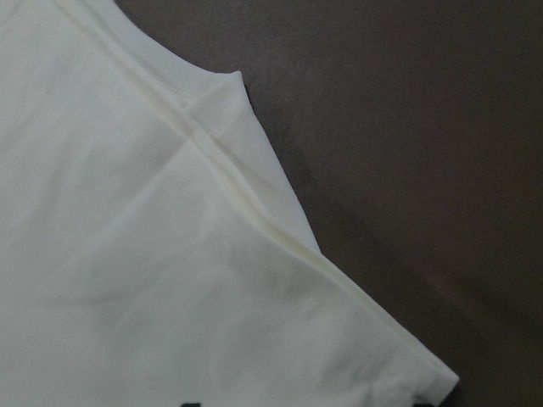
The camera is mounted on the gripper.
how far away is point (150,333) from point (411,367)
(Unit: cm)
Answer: Approx. 11.0 cm
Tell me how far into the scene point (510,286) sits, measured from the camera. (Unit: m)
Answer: Approx. 0.152 m
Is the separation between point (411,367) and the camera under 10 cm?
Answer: No
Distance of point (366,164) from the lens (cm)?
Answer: Approx. 17.9 cm
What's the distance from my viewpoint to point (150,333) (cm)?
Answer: Approx. 17.5 cm
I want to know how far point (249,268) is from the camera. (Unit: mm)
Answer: Approx. 173 mm
